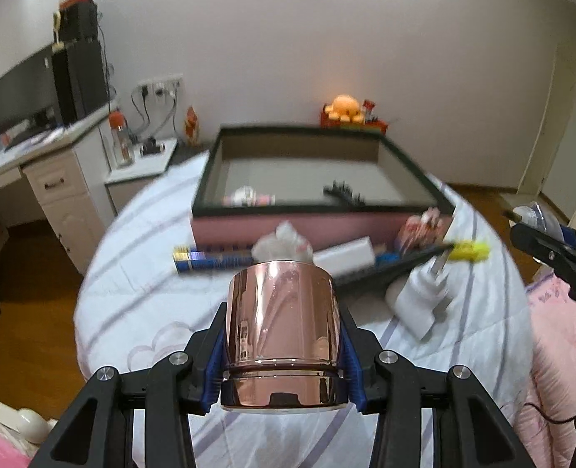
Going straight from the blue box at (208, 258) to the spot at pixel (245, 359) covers sixteen centimetres.
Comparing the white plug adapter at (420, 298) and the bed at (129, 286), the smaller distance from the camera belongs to the white plug adapter.
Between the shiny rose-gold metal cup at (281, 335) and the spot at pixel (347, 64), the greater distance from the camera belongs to the spot at pixel (347, 64).
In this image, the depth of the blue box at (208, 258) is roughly twenty-two centimetres.
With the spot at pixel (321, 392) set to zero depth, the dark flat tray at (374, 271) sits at twelve centimetres.
